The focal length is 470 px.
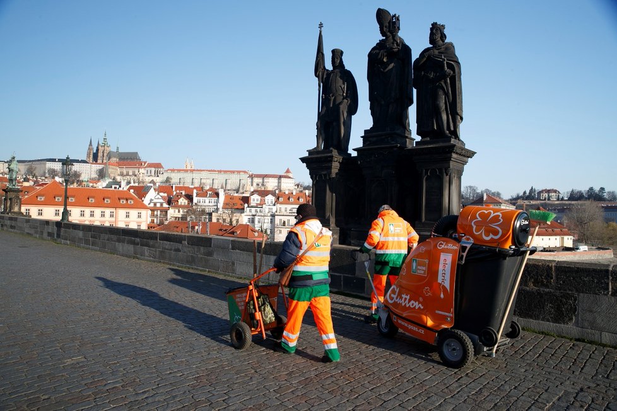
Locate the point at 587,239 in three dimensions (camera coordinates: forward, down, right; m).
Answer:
(60.47, 4.39, 35.64)

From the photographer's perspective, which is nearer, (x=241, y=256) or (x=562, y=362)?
(x=562, y=362)

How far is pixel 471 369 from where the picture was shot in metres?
4.73

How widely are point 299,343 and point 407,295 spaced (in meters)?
1.38

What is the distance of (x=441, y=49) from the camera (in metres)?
8.86

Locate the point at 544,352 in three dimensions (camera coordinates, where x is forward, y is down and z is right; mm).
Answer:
(5297, 1647, 2642)

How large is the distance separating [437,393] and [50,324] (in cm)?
489

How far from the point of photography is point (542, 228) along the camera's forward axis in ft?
151

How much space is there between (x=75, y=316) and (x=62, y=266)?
6094mm

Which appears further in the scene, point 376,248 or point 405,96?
point 405,96

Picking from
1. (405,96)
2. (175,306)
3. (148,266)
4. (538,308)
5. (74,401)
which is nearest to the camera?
(74,401)

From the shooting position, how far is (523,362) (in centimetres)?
497

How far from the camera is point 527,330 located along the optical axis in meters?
6.17

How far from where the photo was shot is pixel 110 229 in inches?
606

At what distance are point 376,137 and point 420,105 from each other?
3.50ft

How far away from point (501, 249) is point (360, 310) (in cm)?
319

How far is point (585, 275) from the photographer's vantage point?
5.67 meters

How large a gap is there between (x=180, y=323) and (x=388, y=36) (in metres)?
7.06

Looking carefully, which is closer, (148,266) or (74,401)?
(74,401)

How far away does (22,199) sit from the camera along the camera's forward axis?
61.8m

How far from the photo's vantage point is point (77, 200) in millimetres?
69875

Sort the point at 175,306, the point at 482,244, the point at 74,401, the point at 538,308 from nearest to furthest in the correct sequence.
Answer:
1. the point at 74,401
2. the point at 482,244
3. the point at 538,308
4. the point at 175,306

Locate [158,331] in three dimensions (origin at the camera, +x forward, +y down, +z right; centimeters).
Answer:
(591, 158, -187)
